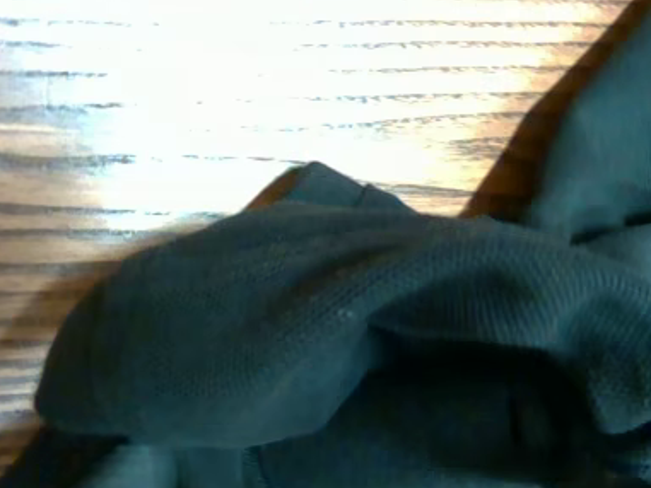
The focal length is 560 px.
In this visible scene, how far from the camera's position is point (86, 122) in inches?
4.88

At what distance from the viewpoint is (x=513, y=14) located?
0.168m

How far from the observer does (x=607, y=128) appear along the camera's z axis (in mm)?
162

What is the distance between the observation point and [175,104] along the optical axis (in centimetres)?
13.1

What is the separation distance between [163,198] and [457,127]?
85mm

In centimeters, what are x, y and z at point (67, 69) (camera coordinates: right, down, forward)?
(-5.4, -3.7, 12.2)

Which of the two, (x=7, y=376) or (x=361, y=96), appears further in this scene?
(x=361, y=96)

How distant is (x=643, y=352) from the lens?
8.4cm

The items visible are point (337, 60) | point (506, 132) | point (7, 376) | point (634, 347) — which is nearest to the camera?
point (634, 347)

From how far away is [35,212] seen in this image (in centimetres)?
12.1

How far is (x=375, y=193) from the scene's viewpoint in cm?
14.7

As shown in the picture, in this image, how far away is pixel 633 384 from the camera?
0.279ft

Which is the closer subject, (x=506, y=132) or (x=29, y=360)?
(x=29, y=360)

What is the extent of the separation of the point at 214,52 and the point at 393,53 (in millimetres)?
49

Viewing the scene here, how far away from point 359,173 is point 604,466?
0.306 feet

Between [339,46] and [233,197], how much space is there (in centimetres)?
4.8

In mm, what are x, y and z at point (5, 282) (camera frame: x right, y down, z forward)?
(-66, 8, 120)

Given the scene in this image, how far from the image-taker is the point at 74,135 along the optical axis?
0.404ft

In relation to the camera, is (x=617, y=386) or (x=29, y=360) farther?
(x=29, y=360)

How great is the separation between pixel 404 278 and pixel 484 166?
0.089 metres

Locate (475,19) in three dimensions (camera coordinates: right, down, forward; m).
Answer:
(0.044, -0.066, 0.162)

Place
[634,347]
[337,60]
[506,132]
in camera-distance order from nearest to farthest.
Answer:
[634,347] → [337,60] → [506,132]

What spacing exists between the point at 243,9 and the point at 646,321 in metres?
0.110
